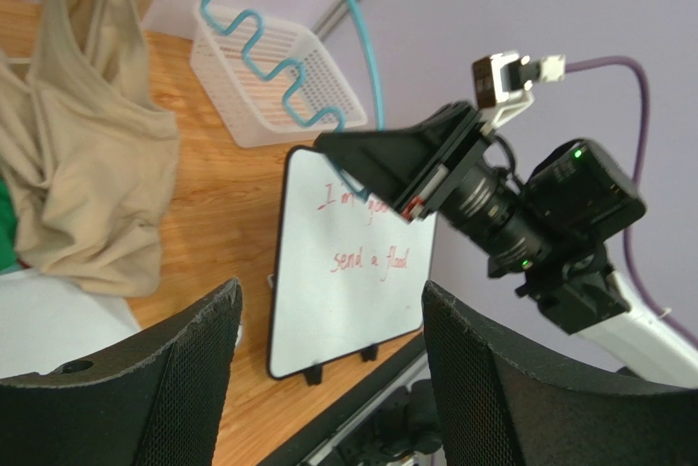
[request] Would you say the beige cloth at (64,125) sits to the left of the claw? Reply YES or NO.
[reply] YES
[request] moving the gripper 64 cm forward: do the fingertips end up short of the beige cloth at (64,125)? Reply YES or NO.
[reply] NO
